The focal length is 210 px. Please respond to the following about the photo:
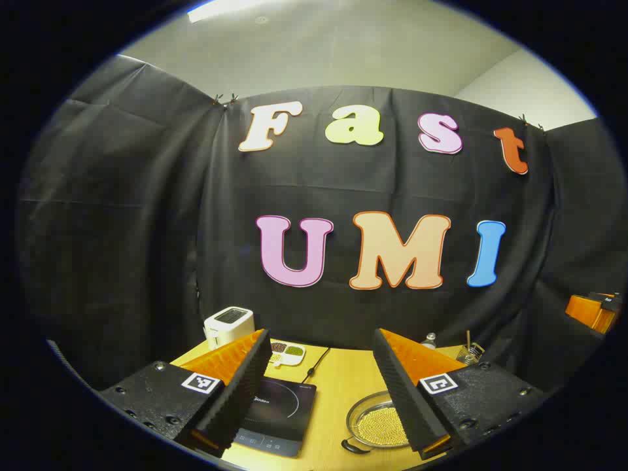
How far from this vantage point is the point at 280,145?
32.41 inches

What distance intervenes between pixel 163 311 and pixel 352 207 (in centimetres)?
100.2

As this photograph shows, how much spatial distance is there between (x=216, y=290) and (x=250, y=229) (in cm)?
38.4

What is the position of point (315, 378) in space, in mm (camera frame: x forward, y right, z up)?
(542, -2, -536)

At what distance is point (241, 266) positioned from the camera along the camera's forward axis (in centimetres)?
84.7

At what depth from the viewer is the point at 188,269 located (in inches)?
35.81

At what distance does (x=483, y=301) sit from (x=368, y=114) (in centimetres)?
101.9

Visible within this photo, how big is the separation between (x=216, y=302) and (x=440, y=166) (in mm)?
1207

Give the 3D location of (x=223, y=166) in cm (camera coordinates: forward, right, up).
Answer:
(89.2, -43.8, 37.6)

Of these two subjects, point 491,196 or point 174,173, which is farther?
point 174,173

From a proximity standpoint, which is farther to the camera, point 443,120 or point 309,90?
point 309,90

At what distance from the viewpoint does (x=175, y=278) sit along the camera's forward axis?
33.03 inches

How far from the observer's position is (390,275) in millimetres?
686

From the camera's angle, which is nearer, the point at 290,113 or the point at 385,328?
the point at 385,328

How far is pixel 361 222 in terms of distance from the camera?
0.704 meters

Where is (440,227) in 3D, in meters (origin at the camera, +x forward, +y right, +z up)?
(0.662, 0.459, 0.036)

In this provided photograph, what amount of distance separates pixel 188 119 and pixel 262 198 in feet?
2.201

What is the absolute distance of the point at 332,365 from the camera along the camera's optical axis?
0.628 m

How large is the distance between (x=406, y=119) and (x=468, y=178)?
37.9 cm

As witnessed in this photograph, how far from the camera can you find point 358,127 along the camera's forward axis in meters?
0.736

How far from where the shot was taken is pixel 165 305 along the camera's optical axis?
2.509ft
